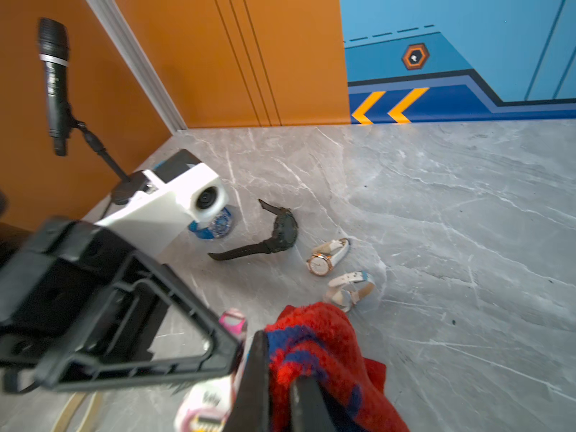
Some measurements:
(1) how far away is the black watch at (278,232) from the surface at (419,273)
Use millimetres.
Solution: approx. 190 mm
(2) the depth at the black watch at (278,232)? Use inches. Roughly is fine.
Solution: approx. 14 in
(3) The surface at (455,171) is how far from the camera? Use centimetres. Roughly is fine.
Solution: approx. 39 cm
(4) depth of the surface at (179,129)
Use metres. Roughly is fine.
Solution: approx. 0.86 m
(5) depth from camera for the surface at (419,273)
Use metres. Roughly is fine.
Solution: approx. 0.30 m
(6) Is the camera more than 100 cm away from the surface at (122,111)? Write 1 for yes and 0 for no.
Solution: 0
